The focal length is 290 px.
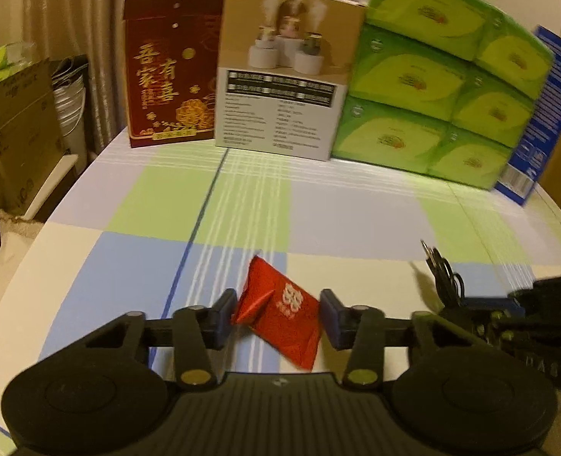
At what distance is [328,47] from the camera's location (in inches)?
8.73

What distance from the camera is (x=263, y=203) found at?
0.236m

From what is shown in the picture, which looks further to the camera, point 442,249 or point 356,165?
point 356,165

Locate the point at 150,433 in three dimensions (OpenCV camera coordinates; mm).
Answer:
(-25, 39, 39)

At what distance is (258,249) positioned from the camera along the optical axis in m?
0.199

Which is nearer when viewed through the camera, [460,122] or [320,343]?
[320,343]

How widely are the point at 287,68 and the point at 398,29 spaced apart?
0.389 feet

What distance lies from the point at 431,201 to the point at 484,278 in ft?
0.355

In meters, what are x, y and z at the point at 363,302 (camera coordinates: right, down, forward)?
(0.055, 0.049, 0.177)

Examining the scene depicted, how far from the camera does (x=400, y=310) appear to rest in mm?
175

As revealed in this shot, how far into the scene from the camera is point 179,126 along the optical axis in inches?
10.94

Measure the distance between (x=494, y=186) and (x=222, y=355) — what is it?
1.437 ft

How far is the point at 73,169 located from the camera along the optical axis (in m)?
0.862

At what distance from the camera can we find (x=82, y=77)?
824mm

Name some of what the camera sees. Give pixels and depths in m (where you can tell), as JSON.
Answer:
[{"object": "blue carton", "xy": [545, 113]}, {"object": "red candy packet", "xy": [282, 312], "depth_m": 0.137}]

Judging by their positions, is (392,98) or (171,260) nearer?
(171,260)

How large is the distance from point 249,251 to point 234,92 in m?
0.161

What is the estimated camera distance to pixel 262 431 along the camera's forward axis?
43 mm
